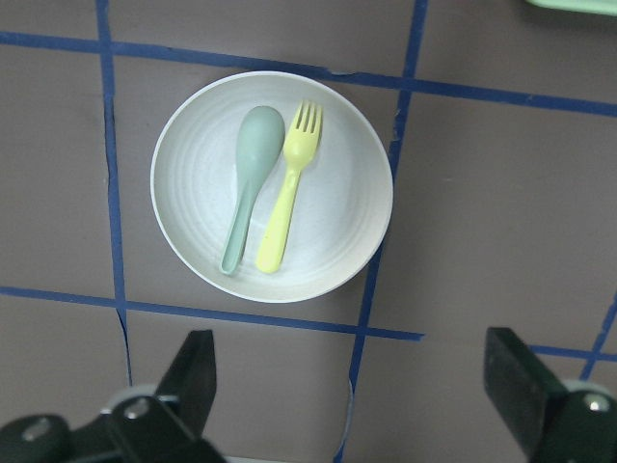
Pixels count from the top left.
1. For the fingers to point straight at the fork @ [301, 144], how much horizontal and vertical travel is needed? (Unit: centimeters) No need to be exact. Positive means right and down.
-3, -6
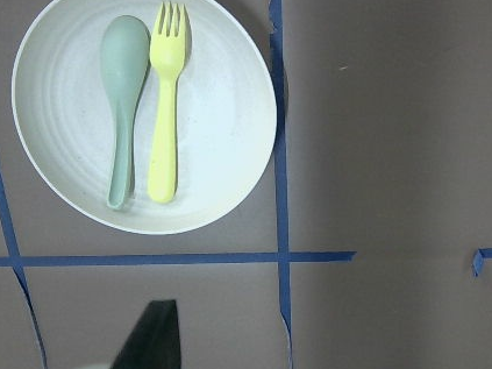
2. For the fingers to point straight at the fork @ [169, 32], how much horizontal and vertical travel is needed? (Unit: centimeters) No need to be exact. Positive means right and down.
-11, -9
